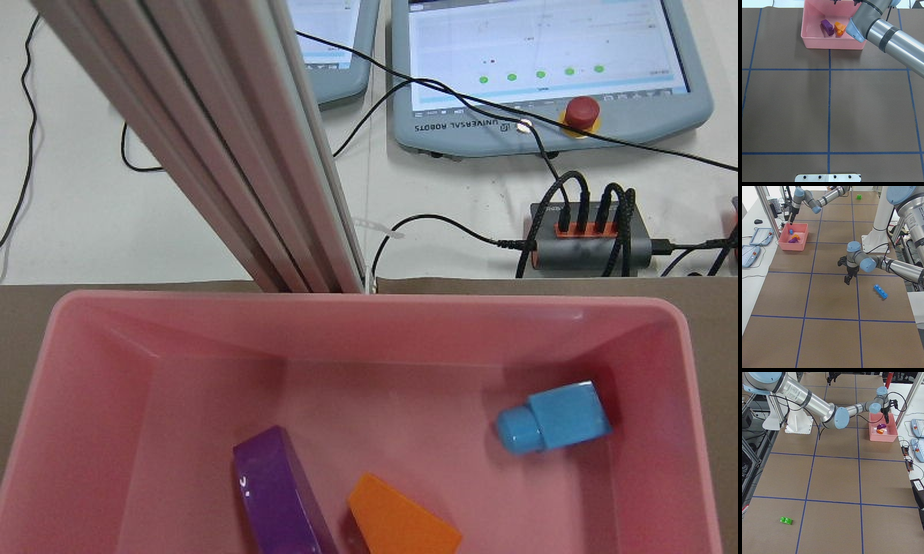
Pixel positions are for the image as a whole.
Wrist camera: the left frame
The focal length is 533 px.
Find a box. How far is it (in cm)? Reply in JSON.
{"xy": [172, 336], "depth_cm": 34.1}
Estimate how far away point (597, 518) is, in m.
0.307
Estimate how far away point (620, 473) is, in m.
0.306
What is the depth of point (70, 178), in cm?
60.2
